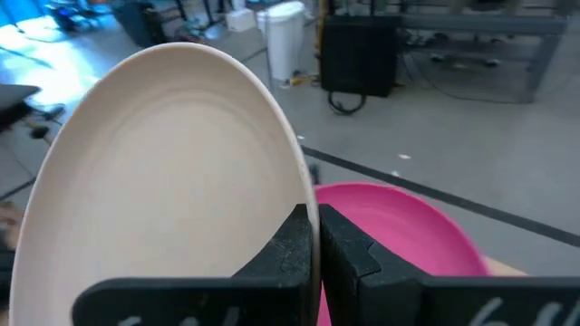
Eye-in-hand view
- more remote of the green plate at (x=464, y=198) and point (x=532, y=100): No green plate in this image.
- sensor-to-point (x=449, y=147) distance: 1.8 m.
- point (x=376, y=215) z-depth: 0.3 m.
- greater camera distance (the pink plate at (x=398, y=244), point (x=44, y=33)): Point (x=44, y=33).
